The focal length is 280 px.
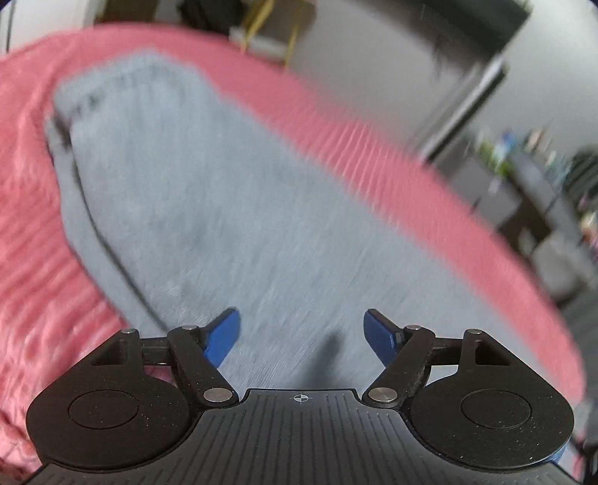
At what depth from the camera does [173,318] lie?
0.502 feet

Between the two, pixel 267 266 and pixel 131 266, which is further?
pixel 267 266

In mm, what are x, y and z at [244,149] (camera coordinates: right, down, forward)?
(-52, -97, 251)

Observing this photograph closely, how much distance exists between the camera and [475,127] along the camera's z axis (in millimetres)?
1348

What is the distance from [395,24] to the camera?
1220 mm

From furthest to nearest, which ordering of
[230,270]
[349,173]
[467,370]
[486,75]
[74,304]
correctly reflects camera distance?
1. [486,75]
2. [349,173]
3. [230,270]
4. [74,304]
5. [467,370]

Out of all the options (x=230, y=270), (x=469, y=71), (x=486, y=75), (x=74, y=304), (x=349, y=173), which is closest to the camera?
(x=74, y=304)

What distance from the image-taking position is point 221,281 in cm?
18.1

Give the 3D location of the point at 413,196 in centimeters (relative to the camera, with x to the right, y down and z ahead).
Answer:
(16.7, -8.0, 38.5)

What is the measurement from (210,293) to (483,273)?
402 millimetres

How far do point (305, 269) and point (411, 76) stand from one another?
1.774 m

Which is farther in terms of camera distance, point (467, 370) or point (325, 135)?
point (325, 135)

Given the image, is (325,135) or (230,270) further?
(325,135)

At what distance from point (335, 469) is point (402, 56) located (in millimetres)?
1915

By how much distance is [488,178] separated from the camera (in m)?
1.177

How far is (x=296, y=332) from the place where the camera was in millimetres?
186

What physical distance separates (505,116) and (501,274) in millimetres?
1469

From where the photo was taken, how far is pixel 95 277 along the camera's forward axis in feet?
0.423

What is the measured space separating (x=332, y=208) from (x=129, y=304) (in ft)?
0.646

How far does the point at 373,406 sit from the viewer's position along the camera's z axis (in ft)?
0.198

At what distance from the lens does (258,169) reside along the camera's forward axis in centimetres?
24.8

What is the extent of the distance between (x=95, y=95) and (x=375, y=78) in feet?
5.900

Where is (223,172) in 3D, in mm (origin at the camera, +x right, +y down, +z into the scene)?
(-65, -67, 226)
